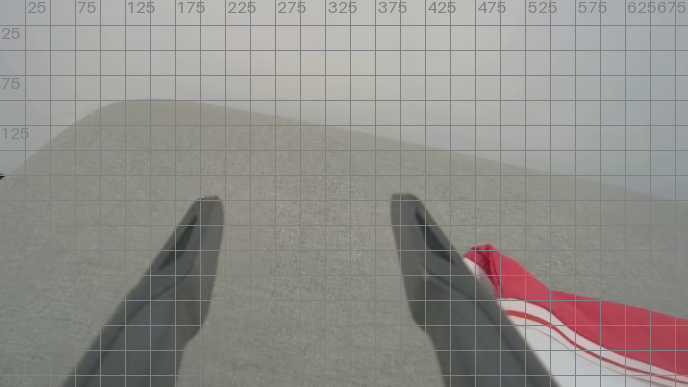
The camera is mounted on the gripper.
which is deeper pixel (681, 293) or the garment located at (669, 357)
pixel (681, 293)
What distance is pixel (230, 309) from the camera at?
0.258 m
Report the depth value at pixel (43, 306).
0.241 m
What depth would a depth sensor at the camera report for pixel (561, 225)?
0.359 m
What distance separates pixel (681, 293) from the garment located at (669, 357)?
0.069 m
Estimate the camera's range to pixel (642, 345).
0.278 m
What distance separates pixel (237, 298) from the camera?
0.264 m
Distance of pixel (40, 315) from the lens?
0.237 m
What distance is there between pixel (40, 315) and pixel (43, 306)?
0.006 m
